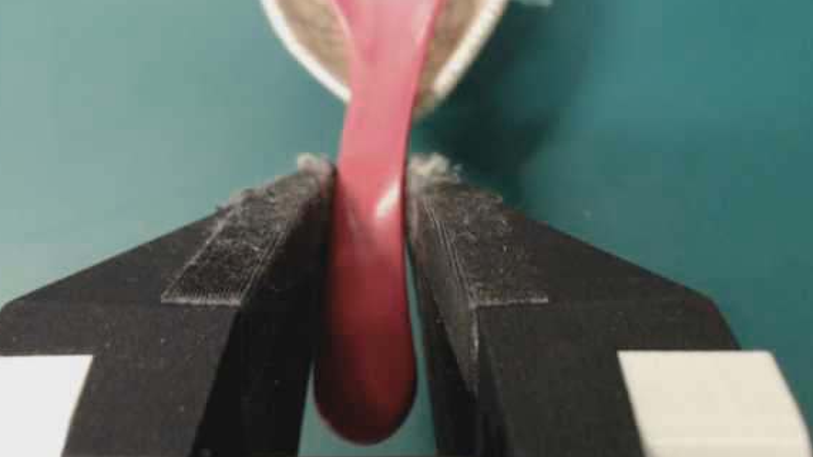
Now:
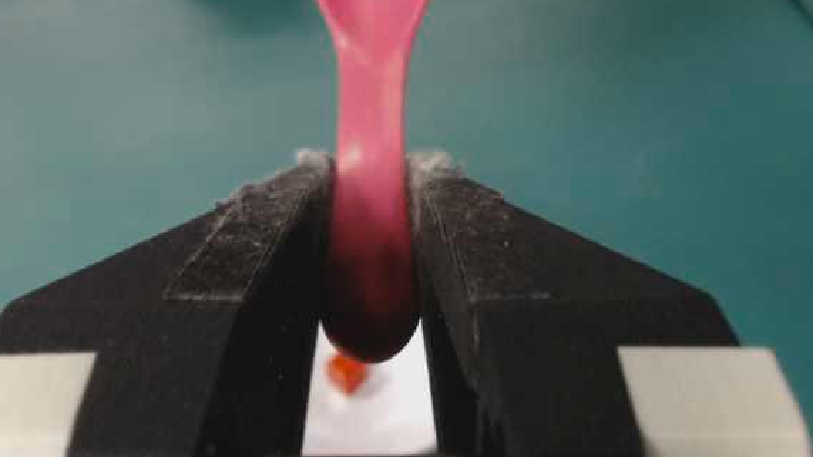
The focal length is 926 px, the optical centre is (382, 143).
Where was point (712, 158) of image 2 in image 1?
out of view
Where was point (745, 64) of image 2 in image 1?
out of view
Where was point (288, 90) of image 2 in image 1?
out of view
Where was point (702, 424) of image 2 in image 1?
on the gripper
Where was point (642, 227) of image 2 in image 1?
out of view
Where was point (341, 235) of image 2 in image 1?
moved
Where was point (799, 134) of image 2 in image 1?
out of view
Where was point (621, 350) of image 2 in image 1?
on the gripper
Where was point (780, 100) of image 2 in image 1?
out of view
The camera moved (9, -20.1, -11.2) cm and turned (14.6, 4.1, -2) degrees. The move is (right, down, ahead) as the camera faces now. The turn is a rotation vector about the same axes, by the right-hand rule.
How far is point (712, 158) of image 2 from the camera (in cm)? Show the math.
Match in image 1: out of view, so can't triangulate
Depth by eye ≈ 51.8 cm
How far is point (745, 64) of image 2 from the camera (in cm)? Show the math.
Match in image 1: out of view, so can't triangulate
Depth by eye ≈ 57.0 cm
